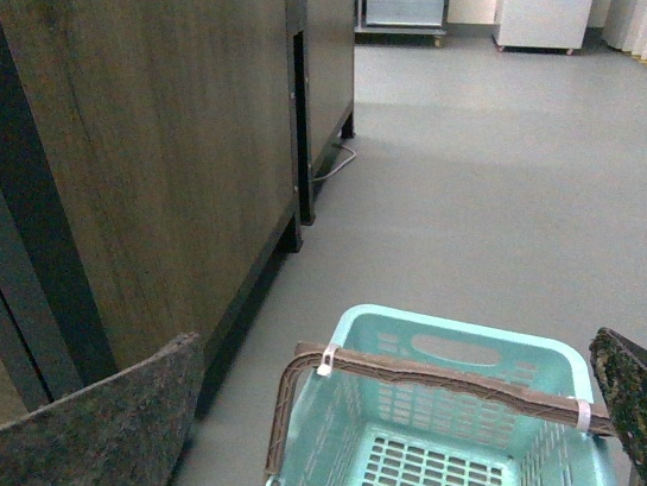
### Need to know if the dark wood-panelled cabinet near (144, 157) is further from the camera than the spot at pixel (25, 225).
yes

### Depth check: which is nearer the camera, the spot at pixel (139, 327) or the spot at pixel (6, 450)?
the spot at pixel (6, 450)

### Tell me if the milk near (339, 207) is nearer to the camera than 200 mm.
not in this picture

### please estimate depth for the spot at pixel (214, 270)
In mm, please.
662 mm

